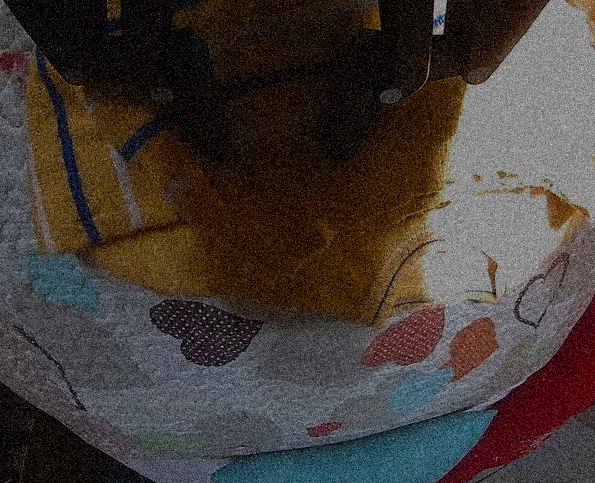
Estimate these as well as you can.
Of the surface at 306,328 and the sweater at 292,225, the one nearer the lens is the sweater at 292,225.
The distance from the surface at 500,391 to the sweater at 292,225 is 595 mm.
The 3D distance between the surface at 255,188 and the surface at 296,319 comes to 114 mm.
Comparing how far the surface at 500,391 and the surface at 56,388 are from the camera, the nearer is the surface at 56,388.
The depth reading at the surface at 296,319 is 202 mm.
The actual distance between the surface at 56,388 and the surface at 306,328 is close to 255 mm.
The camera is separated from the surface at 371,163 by 120 mm.
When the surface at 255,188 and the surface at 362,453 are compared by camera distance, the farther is the surface at 362,453.
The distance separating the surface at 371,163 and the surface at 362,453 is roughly 403 mm.
